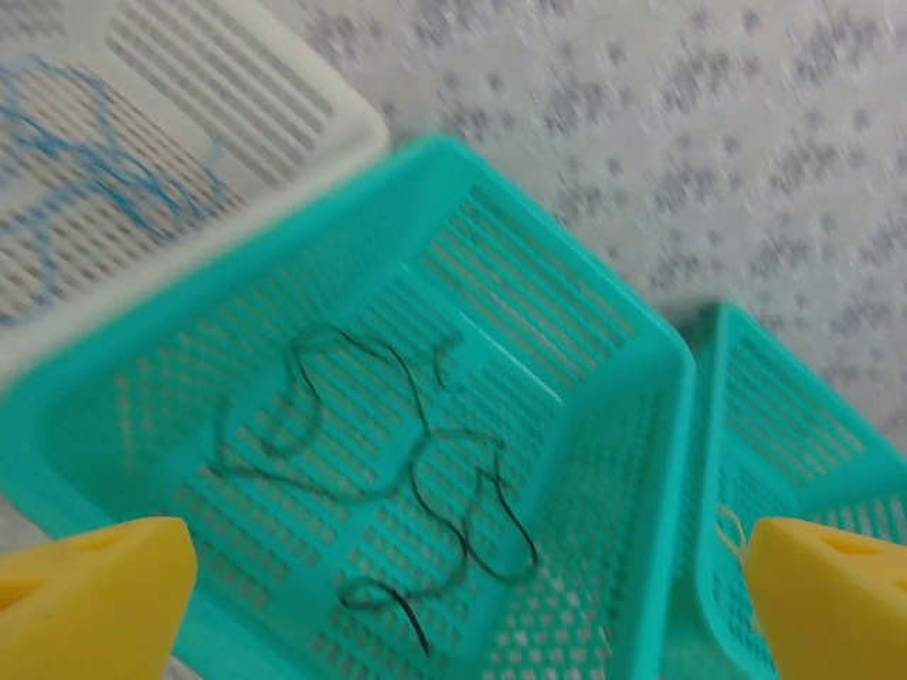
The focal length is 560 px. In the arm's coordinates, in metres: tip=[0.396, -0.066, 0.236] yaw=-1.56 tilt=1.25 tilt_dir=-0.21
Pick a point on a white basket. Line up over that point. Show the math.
White basket: pixel (328, 119)
Going straight down, the gripper lands at: (265, 674)
Offset right in the image ≈ -0.033 m (measured parallel to the ground, though from here the point appears right of the landing spot)
Offset up in the image ≈ 0.327 m
Image right, in the arm's axes = (cos(yaw), sin(yaw)) = (cos(-1.56), sin(-1.56)) = (0.011, -1.000)
Image up, in the arm's axes = (-sin(yaw), cos(yaw)) = (1.000, 0.011)
Move = offset right · image right + offset up · image up = -0.033 · (0.011, -1.000) + 0.327 · (1.000, 0.011) = (0.327, 0.037) m
Target = tip + move = (0.396, -0.066) + (0.327, 0.037) = (0.723, -0.029) m
Distance to move = √(0.327² + 0.037²) = 0.329 m
Lined up already (within 0.02 m)? 0.329 ≥ 0.02, so no
